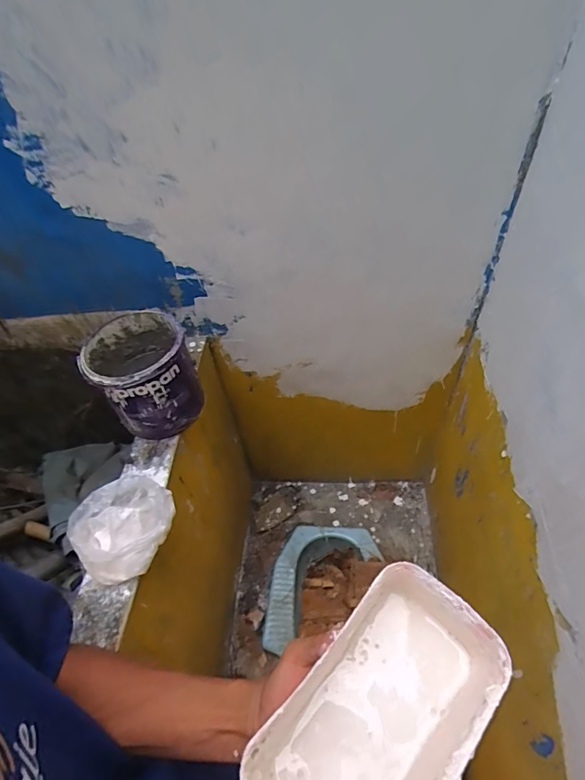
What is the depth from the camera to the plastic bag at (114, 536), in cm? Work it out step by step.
Edges: (73, 550), (172, 494)
Physical span parallel to the image plane ~ 18.4 cm
Apparent span = sqrt((172 - 73)**2 + (550 - 494)**2) = 114 px
Focal length ~ 420 px
Distance = focal length * physical span / apparent span = 420 * 18.4 / 114 = 67.8 cm
